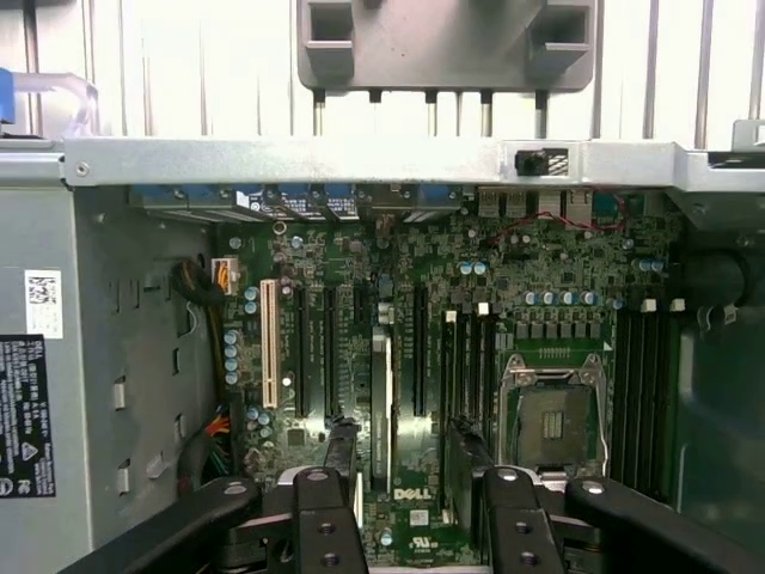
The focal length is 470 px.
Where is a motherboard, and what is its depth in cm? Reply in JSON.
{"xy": [471, 316], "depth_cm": 32.2}
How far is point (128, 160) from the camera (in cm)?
16.7
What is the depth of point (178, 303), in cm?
27.1
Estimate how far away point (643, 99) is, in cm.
33.9
